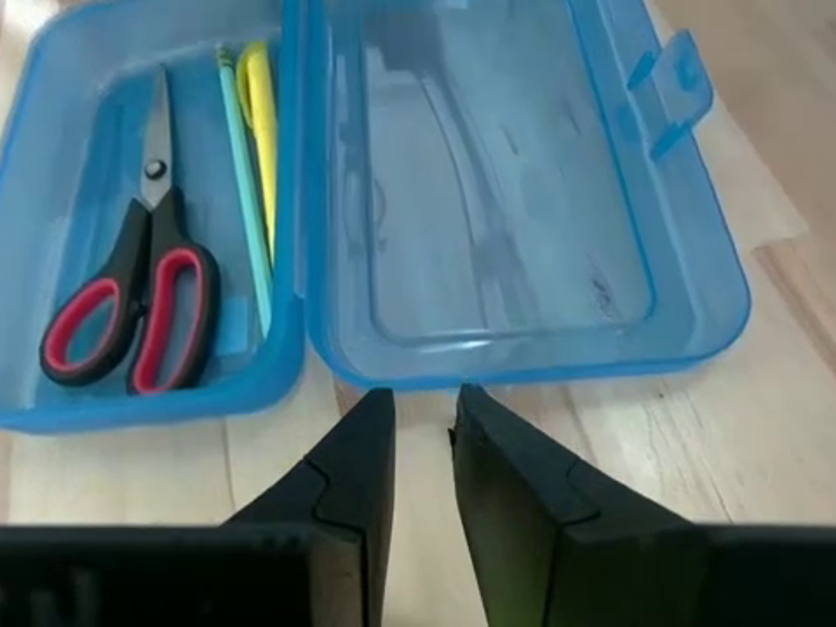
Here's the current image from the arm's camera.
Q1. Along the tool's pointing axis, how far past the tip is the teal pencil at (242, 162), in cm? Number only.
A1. 16.4

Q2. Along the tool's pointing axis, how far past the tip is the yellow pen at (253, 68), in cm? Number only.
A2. 19.9

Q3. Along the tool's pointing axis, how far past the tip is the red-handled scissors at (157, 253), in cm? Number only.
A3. 13.5

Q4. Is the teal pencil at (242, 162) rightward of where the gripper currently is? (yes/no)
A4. no

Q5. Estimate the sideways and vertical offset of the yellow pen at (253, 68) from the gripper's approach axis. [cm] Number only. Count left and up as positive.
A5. 6.4, 7.3

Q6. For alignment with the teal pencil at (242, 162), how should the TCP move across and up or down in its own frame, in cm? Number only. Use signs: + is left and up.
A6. 6.5, 3.2

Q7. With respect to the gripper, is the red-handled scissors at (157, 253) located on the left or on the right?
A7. left

